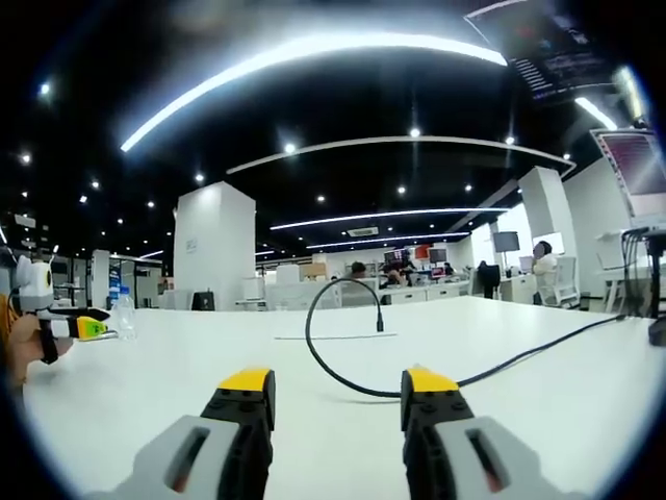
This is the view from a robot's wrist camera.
Question: please estimate depth for the spot at column 494, row 324
Use centimeters. Write numbers in words.
Answer: thirty-nine centimetres

Question: please estimate depth for the spot at column 469, row 197
Use centimeters. Write numbers in words.
Answer: four hundred fifty-nine centimetres

Question: please estimate depth for the spot at column 223, row 190
Use centimeters. Write numbers in words.
Answer: two hundred seventy-five centimetres

Question: please estimate depth for the spot at column 321, row 138
Use centimeters. Write numbers in words.
Answer: two hundred seventy-two centimetres

Question: please estimate depth for the spot at column 178, row 339
Use centimeters. Write numbers in words.
Answer: forty-six centimetres

Question: please estimate depth for the spot at column 334, row 298
Use centimeters. Write numbers in words.
Answer: one hundred thirty-nine centimetres

Question: What's the distance from my viewpoint to the spot at column 191, row 154? Use centimeters. Write numbers in words.
Answer: two hundred forty-five centimetres

